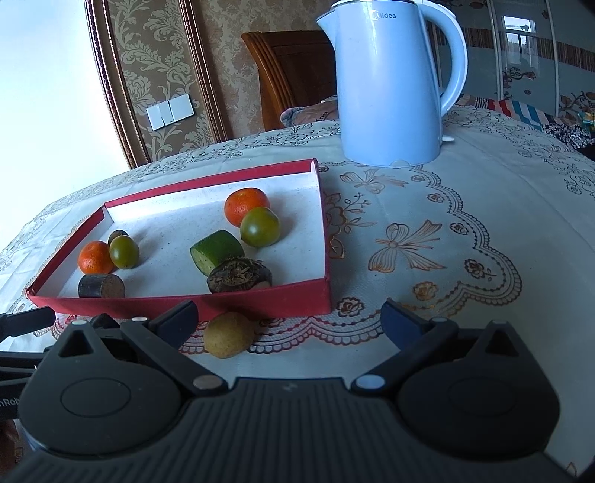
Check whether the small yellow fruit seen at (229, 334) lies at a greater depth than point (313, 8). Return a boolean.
false
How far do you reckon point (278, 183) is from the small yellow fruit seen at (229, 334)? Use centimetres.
20.8 cm
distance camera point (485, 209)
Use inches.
8.8 in
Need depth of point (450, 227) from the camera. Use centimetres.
21.4 cm
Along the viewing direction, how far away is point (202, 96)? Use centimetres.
95.6 cm
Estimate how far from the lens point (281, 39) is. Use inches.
42.6 in
